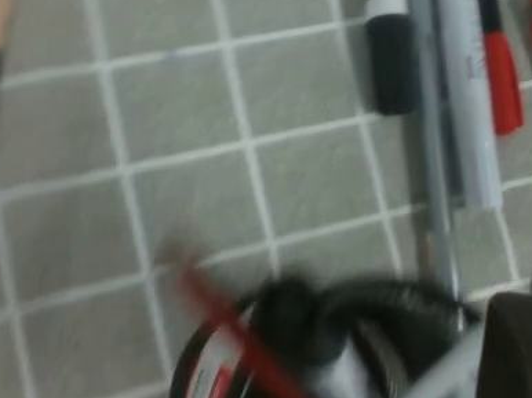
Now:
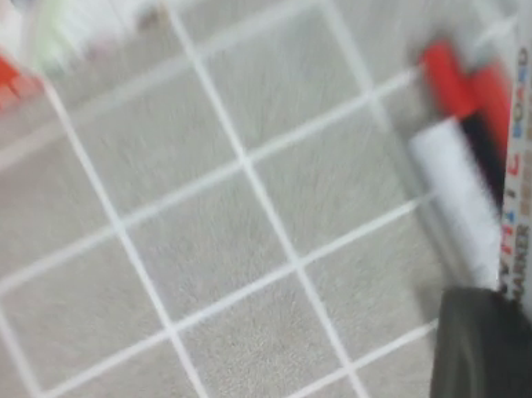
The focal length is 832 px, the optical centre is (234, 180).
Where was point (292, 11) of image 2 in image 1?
out of view
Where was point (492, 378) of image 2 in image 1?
on the gripper
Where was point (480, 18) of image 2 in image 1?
out of view
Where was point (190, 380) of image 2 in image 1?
out of view
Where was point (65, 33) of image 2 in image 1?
out of view
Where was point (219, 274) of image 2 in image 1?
out of view
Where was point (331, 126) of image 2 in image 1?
out of view
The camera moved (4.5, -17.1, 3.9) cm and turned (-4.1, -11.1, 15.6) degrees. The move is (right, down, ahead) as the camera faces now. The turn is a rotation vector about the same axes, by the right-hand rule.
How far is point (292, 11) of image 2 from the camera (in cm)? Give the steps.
In image 1: out of view, so can't triangulate
Depth by eye ≈ 28.9 cm
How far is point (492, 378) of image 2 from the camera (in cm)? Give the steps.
In image 1: it moves with the camera, so can't triangulate
Depth by eye ≈ 8.9 cm
